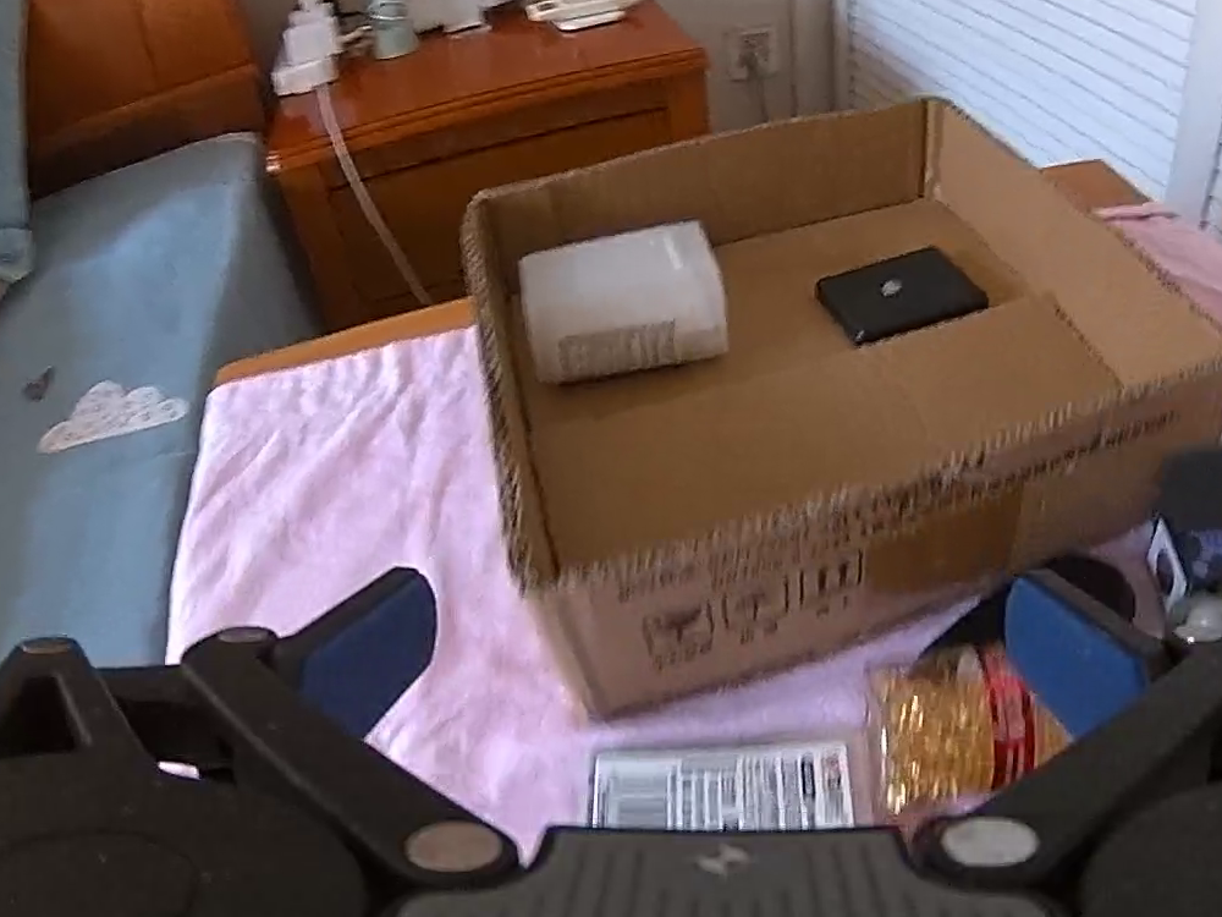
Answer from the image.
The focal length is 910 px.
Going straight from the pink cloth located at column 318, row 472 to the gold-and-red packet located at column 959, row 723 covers 11.5 inches.
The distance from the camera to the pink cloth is 14.9 inches.
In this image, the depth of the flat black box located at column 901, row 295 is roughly 16.0 inches.
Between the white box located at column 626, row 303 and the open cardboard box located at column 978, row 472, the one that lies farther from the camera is the white box.
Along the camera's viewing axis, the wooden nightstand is 34.6 inches out.
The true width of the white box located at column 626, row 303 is 3.3 inches.
